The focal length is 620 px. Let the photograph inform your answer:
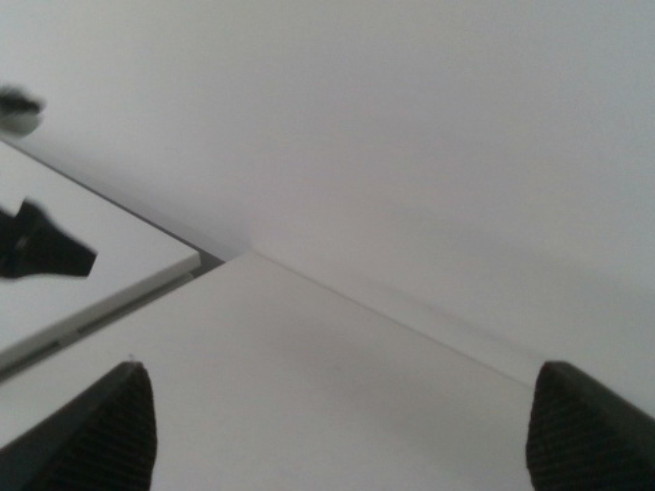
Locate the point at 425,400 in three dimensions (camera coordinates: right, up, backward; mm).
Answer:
(108, -171, -687)

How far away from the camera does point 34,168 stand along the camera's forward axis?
4.116 feet

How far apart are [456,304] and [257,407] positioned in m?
0.256

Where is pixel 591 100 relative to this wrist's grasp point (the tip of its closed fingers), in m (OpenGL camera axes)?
(0.218, 0.154, -0.410)

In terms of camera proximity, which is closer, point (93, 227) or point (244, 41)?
point (244, 41)

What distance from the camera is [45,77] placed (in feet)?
3.950

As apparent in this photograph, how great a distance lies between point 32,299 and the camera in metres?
0.846

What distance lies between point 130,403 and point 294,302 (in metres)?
0.750

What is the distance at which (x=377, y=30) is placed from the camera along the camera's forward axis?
0.642m

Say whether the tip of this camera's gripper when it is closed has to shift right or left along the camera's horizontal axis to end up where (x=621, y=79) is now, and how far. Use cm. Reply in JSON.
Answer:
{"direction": "right", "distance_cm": 23.3}

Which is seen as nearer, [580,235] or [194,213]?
[580,235]

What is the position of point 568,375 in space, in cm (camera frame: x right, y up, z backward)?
(4.2, -2.3, -11.0)

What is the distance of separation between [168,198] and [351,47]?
521 millimetres

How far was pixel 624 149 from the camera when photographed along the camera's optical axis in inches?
20.73

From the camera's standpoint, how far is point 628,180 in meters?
0.534

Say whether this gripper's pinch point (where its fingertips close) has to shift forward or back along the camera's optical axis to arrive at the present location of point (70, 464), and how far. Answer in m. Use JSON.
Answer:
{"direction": "back", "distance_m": 0.039}

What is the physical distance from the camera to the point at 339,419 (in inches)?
26.04

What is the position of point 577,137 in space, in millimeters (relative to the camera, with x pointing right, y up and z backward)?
(217, 94, -549)

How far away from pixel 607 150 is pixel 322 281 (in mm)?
435

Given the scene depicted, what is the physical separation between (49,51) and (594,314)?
3.432 feet

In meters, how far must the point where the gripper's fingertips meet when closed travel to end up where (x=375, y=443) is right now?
0.544

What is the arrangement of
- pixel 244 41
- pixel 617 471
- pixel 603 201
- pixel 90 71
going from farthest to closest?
pixel 90 71 > pixel 244 41 > pixel 603 201 > pixel 617 471

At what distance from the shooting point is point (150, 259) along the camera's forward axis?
93.2 cm

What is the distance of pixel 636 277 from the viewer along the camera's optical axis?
1.850 feet

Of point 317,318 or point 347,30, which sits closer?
point 347,30

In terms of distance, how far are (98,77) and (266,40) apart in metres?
0.449

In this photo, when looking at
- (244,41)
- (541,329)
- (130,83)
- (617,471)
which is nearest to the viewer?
(617,471)
